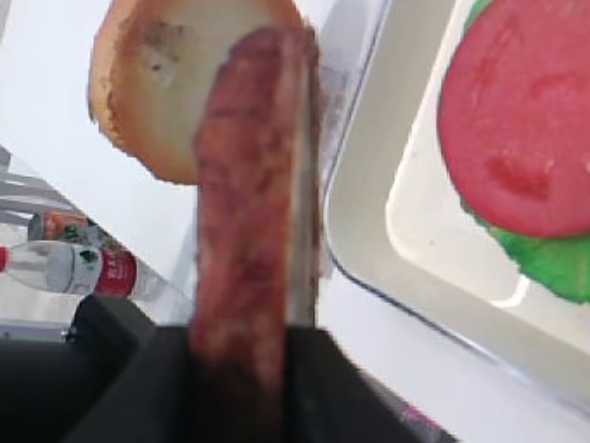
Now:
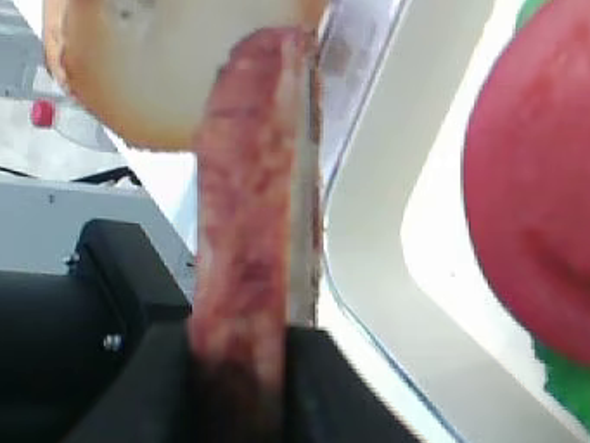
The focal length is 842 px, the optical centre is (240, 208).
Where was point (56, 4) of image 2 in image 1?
[104, 59]
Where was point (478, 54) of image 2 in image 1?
[431, 79]
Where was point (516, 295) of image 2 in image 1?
[490, 207]
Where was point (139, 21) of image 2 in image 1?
[166, 73]
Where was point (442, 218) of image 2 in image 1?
[417, 205]
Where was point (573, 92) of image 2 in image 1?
[511, 61]
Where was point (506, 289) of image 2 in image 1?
[481, 206]
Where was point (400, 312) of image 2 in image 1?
[393, 277]
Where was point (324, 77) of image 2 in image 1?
hidden
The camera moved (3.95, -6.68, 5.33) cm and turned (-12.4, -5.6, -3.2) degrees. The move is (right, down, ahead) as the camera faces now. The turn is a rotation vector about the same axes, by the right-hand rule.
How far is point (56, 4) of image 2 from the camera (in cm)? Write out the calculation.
Same point in image 1: (104, 59)
Lens distortion: small
With the camera's turn undone = (104, 59) rotated by (12.4, 5.6, 3.2) degrees = (196, -143)
Shift in y = -143 - 4 = -147 px
Pixels from centre = -143 - 208 = -351 px
Depth = (focal length · move down - pixels from centre · move ahead) / shift = (842 · (-6.68) - (-351) · 5.33) / (-147) = (-5624.56 - (-1870.83)) / (-147) = -3753.73 / (-147) = 25.5 cm
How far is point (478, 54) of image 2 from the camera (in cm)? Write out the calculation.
Same point in image 1: (431, 79)
Lens distortion: small
With the camera's turn undone = (431, 79) rotated by (12.4, 5.6, 3.2) degrees = (547, -109)
Shift in y = -109 - 54 = -163 px
Pixels from centre = -109 - 208 = -317 px
Depth = (focal length · move down - pixels from centre · move ahead) / shift = (842 · (-6.68) - (-317) · 5.33) / (-163) = (-5624.56 - (-1689.61)) / (-163) = -3934.95 / (-163) = 24.1 cm
